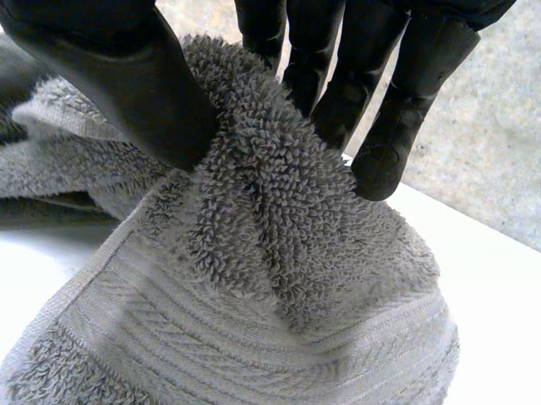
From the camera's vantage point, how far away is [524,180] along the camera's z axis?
1.852 ft

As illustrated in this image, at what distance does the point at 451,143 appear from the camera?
60.0 cm

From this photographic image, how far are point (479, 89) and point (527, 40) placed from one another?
0.290ft

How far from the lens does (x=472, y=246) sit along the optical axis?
1.627 ft

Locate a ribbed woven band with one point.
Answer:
(212,338)

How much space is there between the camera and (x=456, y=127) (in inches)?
23.29

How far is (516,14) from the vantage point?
51.6 centimetres

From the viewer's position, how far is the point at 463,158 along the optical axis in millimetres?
598

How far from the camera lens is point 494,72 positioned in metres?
0.55

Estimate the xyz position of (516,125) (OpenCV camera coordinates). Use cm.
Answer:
(41.6, -12.5, 55.0)

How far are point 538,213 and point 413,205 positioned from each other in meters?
0.21

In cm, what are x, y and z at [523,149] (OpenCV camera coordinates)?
(43.1, -8.4, 55.4)

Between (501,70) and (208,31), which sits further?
(208,31)

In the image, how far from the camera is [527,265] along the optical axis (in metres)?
0.50

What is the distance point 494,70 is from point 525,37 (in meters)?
0.06

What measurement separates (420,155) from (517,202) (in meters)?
0.18
